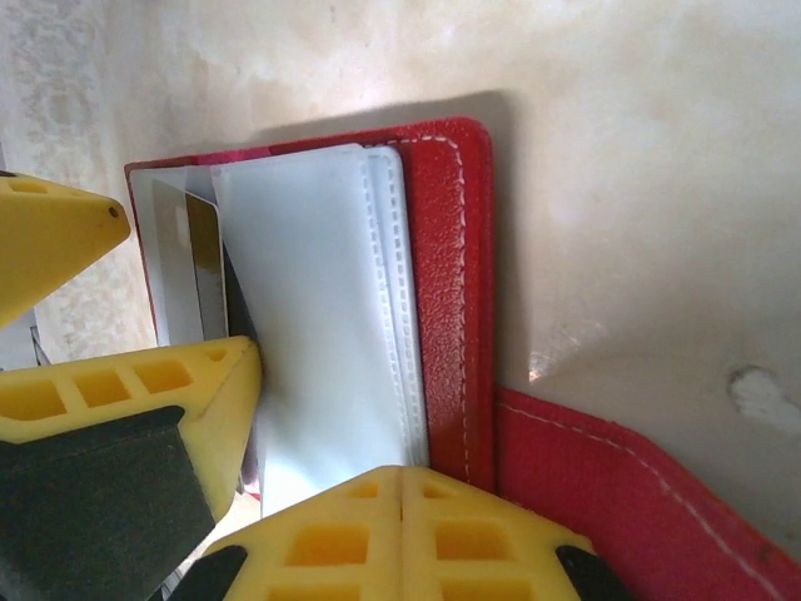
What distance is the red wallet from the robot's fingertips in cm?
3.5
